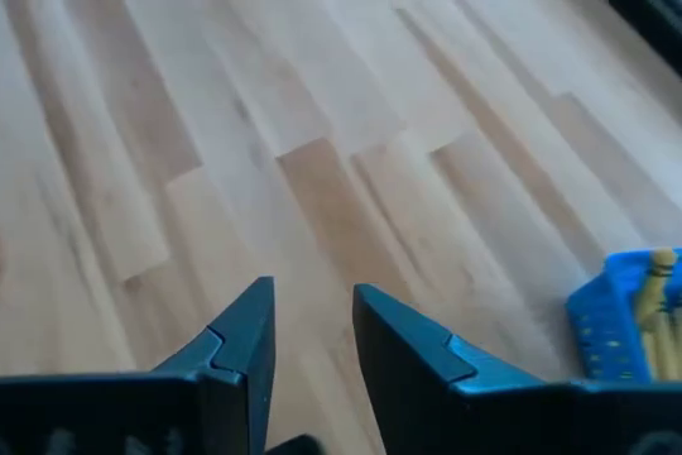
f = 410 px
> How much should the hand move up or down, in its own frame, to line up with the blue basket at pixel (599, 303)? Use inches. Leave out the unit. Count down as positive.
2.1
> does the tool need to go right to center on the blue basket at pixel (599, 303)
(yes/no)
yes
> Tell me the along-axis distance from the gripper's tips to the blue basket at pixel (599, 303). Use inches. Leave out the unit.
3.3
